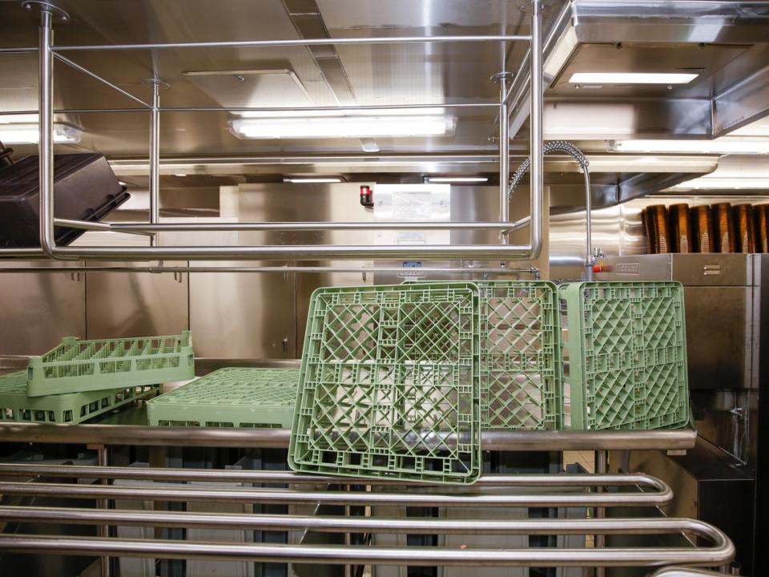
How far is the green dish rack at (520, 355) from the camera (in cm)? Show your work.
Endpoints: (519, 281), (522, 429)
Actual size ≈ 33.3 cm
Size in the image = √((522 - 519)² + (429 - 281)²) = 148 px
Focal length ≈ 420 px
Depth = focal length × actual size / size in the image = 420 × 33.3 / 148 = 94.5 cm
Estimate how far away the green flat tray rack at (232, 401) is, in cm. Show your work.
Endpoints: (146, 402), (295, 401)
Actual size ≈ 34.0 cm
Size in the image = √((295 - 146)² + (402 - 401)²) = 149 px
Depth = focal length × actual size / size in the image = 420 × 34.0 / 149 = 95.8 cm
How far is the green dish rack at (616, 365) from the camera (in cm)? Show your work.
Endpoints: (622, 281), (622, 430)
Actual size ≈ 33.7 cm
Size in the image = 430 - 281 = 149 px
Depth = focal length × actual size / size in the image = 420 × 33.7 / 149 = 95.0 cm
